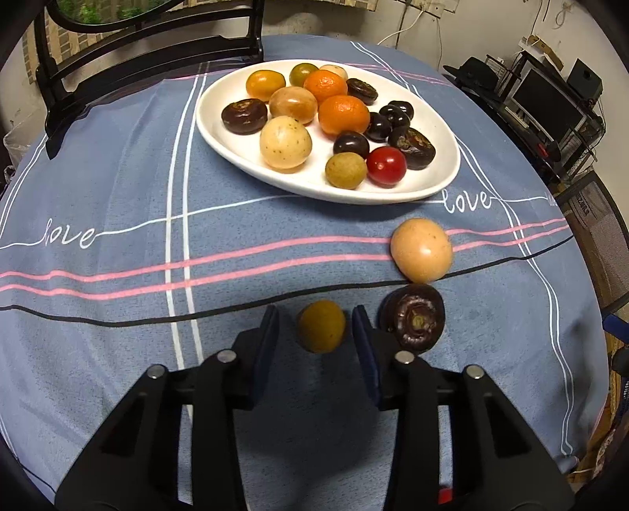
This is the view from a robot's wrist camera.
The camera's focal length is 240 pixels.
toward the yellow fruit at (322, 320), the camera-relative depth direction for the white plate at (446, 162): closer
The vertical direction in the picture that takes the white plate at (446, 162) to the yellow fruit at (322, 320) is down.
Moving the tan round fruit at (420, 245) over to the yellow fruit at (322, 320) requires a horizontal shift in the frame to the left.
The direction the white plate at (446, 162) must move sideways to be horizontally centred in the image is left.
